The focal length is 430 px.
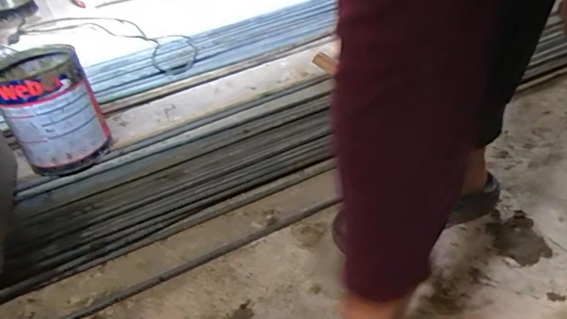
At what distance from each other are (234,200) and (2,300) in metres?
0.37

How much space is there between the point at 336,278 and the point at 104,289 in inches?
13.37

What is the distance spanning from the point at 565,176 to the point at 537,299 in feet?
0.86

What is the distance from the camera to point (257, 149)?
0.82m

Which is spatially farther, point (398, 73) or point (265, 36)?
point (265, 36)

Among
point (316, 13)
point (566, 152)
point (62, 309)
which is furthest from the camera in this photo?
point (316, 13)

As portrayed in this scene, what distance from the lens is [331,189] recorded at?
2.504 feet

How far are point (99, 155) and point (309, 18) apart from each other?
0.71 m

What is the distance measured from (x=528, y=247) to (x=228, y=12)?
139.4 centimetres

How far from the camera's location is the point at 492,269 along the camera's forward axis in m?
0.62

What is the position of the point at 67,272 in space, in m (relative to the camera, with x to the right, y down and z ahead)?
(-0.327, 0.170, 0.657)

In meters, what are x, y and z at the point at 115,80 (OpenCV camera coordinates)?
(-0.409, -0.191, 1.046)

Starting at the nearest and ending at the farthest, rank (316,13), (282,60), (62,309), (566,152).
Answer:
(62,309)
(566,152)
(282,60)
(316,13)

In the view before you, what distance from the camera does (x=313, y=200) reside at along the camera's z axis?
2.447 feet

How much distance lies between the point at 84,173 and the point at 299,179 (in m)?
0.41

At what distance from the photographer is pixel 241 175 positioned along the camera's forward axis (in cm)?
77.9

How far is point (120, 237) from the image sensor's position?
690 mm

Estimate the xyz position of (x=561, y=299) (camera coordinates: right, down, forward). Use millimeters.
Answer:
(370, 186, 582)

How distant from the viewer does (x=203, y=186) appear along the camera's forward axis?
757 mm

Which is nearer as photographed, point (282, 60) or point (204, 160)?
point (204, 160)

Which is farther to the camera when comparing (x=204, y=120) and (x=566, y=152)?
(x=204, y=120)

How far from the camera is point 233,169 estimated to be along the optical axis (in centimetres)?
78.6

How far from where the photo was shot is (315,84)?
38.94 inches
